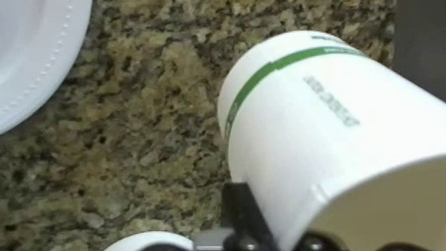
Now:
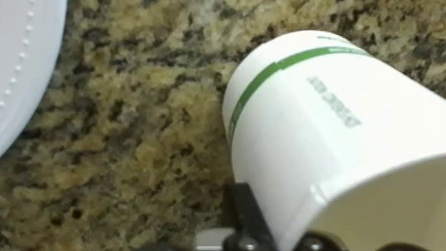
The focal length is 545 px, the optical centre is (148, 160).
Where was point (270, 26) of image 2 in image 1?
[227, 1]
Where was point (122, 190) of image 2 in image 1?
[133, 121]
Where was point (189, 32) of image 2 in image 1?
[173, 7]
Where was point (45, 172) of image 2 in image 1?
[80, 109]
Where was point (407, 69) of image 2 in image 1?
[329, 29]
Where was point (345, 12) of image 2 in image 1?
out of view
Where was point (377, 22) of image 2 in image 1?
out of view
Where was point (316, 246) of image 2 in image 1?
on the gripper
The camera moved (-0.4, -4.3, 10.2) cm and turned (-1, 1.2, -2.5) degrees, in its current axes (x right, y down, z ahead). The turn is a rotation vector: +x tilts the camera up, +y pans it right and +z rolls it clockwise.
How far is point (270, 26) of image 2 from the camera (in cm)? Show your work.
In image 1: (227, 1)
Lens distortion: small
Corrected for the turn = (227, 1) rotated by (1, -1.2, 2.5) degrees = (223, -6)
Shift in x = 223 - 270 = -47 px
Pixels from centre = 223 - 148 = 75 px
Depth = (focal length * move right - pixels from centre * move ahead) / shift = (545 * (-0.4) - 75 * 10.2) / (-47) = (-218 - 765) / (-47) = -983 / (-47) = 20.9 cm
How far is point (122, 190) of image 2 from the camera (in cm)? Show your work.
In image 1: (133, 121)
Lens distortion: small
Corrected for the turn = (133, 121) rotated by (1, -1.2, 2.5) degrees = (123, 111)
Shift in y = 111 - 190 = -79 px
Pixels from centre = 111 - 160 = -49 px
Depth = (focal length * move down - pixels from centre * move ahead) / shift = (545 * (-4.3) - (-49) * 10.2) / (-79) = (-2343.5 - (-499.8)) / (-79) = -1843.7 / (-79) = 23.3 cm
